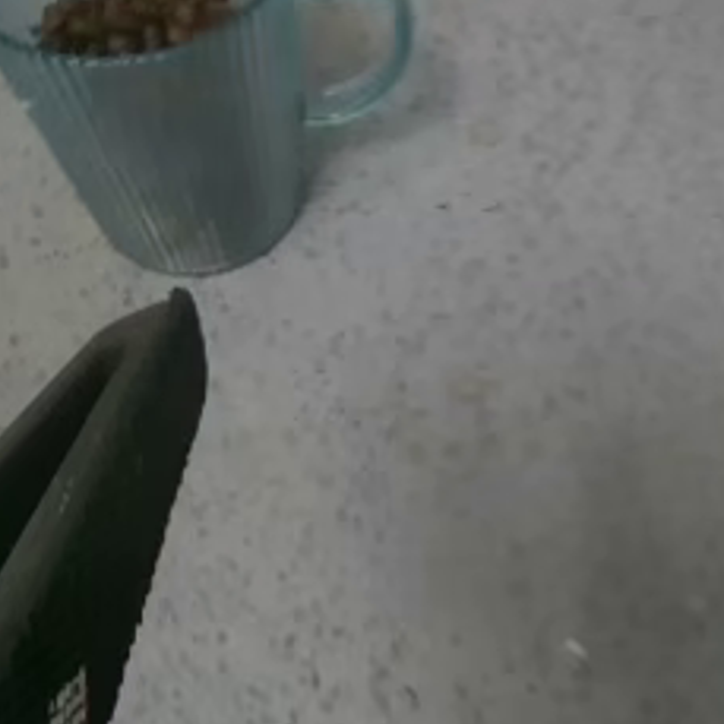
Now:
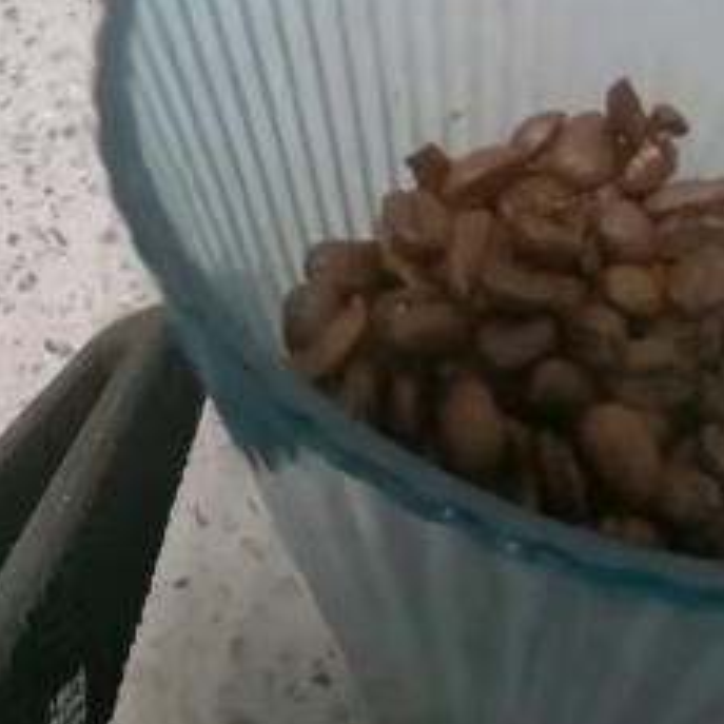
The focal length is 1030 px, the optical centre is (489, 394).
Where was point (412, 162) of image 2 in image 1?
out of view
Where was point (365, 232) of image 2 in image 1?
out of view
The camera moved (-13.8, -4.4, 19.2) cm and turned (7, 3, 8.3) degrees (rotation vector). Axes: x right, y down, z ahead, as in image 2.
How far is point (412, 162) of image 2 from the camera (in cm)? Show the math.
Match in image 1: out of view, so can't triangulate
Depth by eye ~ 12.8 cm
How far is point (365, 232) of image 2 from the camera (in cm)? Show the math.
Match in image 1: out of view, so can't triangulate
Depth by eye ~ 12.7 cm
